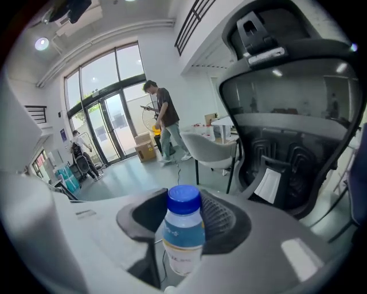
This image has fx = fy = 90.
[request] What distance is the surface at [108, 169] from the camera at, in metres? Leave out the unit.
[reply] 2.49
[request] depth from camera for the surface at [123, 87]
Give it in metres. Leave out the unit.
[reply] 2.27
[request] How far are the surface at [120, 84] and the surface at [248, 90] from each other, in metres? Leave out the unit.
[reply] 3.72
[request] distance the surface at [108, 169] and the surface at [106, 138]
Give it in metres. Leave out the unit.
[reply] 1.12
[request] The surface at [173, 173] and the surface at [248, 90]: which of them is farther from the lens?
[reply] surface at [173, 173]
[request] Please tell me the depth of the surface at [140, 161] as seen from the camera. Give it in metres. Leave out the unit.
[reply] 2.35
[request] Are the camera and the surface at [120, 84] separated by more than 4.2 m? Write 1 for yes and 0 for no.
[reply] 0
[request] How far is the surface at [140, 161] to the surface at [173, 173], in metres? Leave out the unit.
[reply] 1.35
